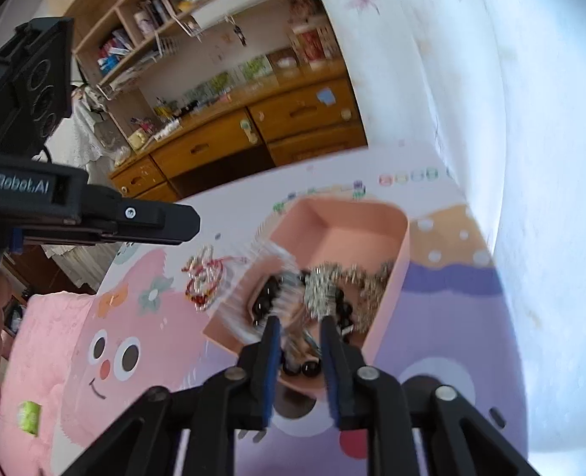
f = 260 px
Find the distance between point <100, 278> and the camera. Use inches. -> 61 inches
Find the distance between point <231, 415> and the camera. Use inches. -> 2 inches
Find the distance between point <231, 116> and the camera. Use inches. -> 31 inches
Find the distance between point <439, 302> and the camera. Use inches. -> 7 inches
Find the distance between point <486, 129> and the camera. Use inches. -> 8 inches
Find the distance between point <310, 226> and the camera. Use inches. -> 12 inches
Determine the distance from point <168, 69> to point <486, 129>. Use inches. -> 60 inches
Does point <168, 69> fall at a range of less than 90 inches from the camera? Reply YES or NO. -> YES
